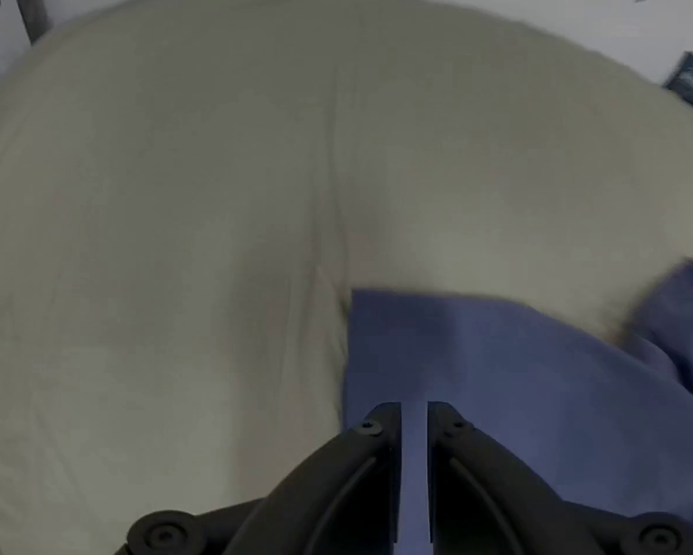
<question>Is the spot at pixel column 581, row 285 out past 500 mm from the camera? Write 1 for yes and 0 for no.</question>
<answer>0</answer>
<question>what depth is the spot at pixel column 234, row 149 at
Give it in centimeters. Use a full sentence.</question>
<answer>The distance from the camera to the spot at pixel column 234, row 149 is 25.2 cm.</answer>
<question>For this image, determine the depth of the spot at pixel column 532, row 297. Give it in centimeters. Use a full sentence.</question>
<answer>The distance from the camera to the spot at pixel column 532, row 297 is 19.8 cm.</answer>
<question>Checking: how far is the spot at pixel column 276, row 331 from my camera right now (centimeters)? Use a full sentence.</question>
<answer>From the lens, the spot at pixel column 276, row 331 is about 18.8 cm away.</answer>
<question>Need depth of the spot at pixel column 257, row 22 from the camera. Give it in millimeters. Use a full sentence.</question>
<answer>The spot at pixel column 257, row 22 has a depth from the camera of 380 mm.</answer>
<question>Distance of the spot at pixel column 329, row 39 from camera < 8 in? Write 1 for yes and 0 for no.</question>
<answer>0</answer>
